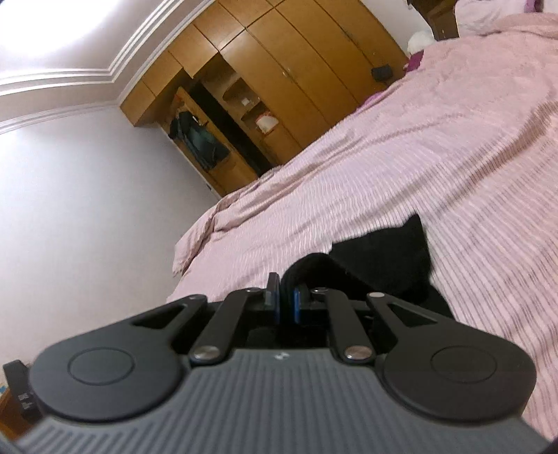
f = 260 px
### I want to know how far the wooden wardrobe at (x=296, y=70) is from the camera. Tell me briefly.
Measured from the camera, the wooden wardrobe at (x=296, y=70) is 2.438 m away.

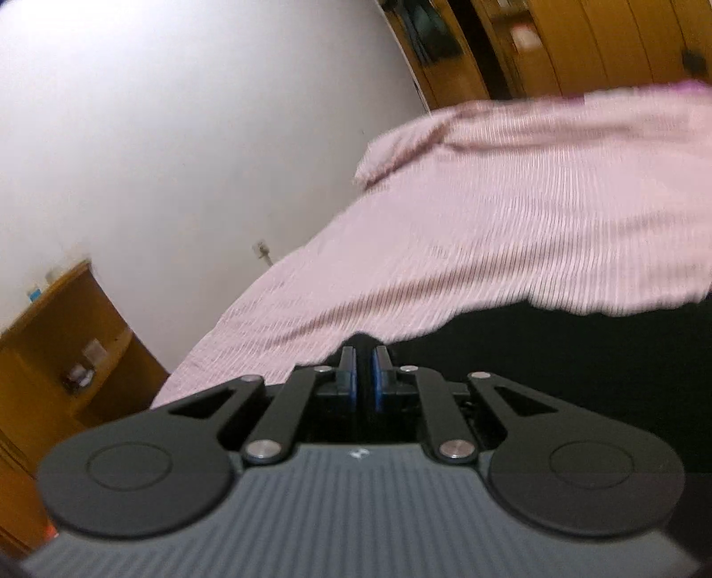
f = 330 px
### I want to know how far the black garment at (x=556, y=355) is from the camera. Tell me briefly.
Measured from the camera, the black garment at (x=556, y=355) is 0.279 m away.

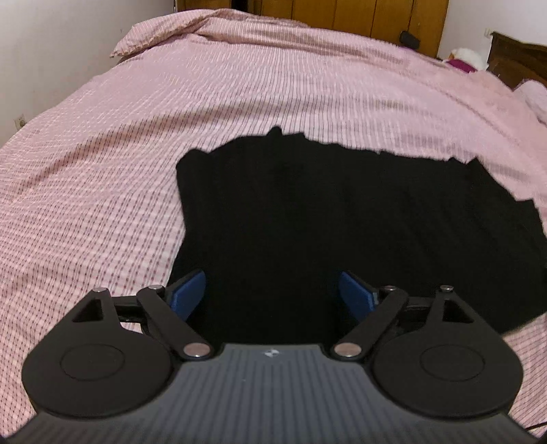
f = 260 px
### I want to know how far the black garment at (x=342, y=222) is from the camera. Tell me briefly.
Measured from the camera, the black garment at (x=342, y=222) is 0.207 m away.

